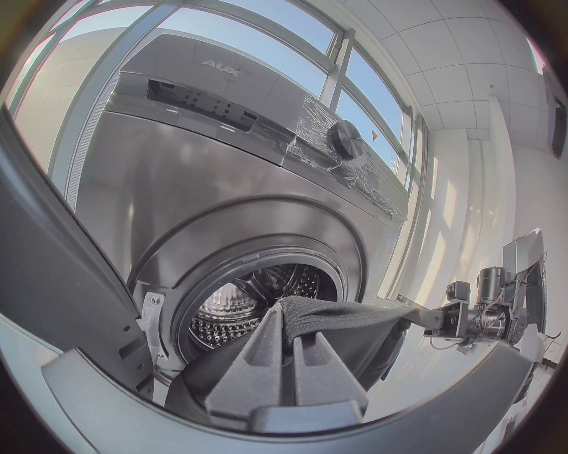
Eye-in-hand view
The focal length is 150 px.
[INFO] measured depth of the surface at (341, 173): 8 in
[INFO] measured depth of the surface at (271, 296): 23 in
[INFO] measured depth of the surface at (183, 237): 6 in
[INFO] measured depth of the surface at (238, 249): 7 in
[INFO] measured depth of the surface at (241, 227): 7 in
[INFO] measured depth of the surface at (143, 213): 5 in
